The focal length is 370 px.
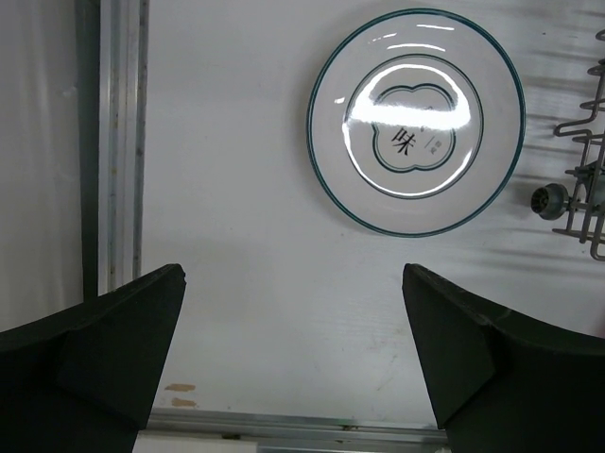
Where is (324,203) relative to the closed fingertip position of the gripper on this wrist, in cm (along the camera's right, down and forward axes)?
(2.5, -4.4, 21.7)

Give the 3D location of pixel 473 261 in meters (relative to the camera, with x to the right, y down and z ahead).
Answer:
(0.175, 0.032, 0.385)

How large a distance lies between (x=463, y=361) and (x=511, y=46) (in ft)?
1.192

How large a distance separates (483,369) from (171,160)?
0.334 metres

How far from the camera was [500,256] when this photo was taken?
0.385m

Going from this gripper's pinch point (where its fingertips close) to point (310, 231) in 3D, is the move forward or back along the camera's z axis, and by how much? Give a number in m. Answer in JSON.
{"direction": "forward", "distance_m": 0.222}

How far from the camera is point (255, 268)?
0.376 m

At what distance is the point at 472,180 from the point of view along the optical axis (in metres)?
0.355

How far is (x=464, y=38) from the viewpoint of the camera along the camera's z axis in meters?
0.329

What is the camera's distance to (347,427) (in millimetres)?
414

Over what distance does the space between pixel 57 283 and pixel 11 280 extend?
60 millimetres

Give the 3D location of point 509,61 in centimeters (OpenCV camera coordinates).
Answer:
(18.3, -15.2, 32.7)

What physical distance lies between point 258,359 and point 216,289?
0.292 feet

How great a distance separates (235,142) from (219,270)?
0.128 metres

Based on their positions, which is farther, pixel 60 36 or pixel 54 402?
pixel 60 36

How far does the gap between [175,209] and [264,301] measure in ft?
0.422

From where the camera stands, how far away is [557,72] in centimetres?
35.4

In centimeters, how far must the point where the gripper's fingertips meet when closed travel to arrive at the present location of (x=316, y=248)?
22.6

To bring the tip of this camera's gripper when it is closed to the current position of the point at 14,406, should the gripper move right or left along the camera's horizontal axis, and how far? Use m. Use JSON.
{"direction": "left", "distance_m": 0.046}

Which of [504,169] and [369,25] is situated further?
[504,169]

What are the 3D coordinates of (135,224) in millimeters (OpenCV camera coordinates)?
(-169, -8, 368)

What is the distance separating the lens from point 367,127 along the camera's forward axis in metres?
0.346

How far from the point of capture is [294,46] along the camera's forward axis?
33.9cm

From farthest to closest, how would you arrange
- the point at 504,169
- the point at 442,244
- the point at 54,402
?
the point at 442,244 → the point at 504,169 → the point at 54,402

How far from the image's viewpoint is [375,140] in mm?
349

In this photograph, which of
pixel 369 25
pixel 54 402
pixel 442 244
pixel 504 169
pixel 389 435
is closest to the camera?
pixel 54 402

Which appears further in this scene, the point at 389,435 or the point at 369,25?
the point at 389,435
